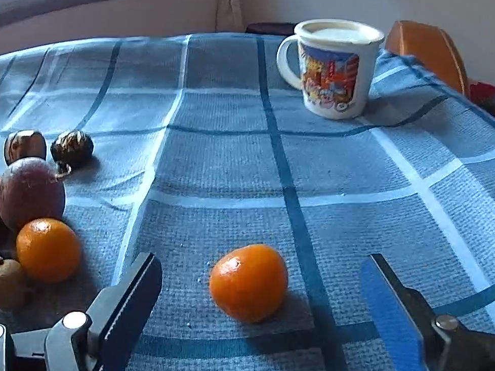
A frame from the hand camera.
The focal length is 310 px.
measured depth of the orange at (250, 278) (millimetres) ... 127
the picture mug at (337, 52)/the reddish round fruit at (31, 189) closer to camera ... reddish round fruit
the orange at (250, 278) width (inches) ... 1.4
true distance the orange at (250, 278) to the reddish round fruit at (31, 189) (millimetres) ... 137
